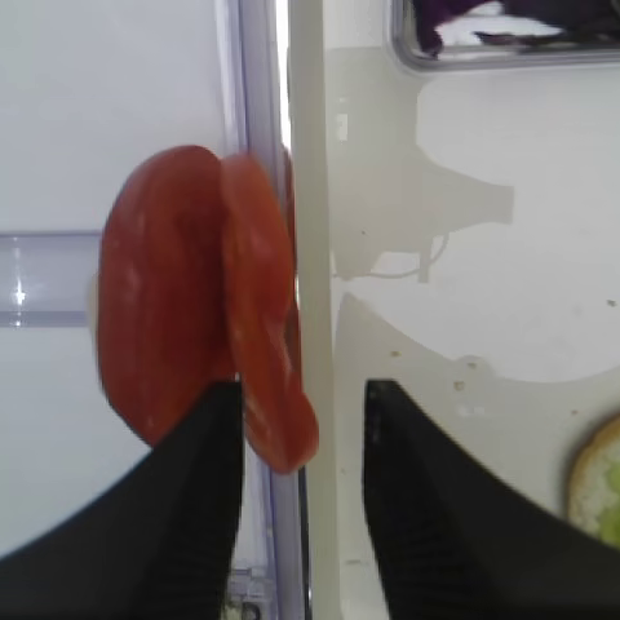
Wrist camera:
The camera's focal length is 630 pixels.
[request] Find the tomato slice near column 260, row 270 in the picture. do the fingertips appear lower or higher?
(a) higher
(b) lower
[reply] b
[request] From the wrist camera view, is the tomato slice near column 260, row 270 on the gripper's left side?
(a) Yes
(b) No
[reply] a
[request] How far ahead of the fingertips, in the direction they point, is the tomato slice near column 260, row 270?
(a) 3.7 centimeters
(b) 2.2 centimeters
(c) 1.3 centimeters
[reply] a
